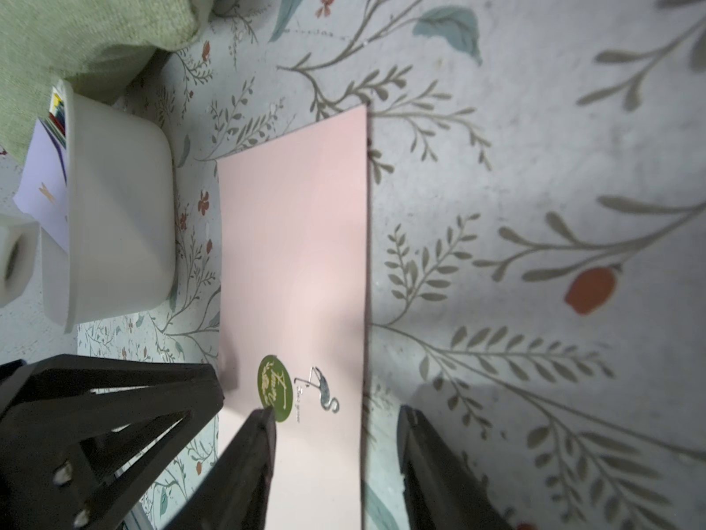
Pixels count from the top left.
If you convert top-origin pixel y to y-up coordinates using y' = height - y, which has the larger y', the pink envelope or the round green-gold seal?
The pink envelope.

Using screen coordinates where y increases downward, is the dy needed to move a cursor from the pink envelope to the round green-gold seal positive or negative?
Positive.

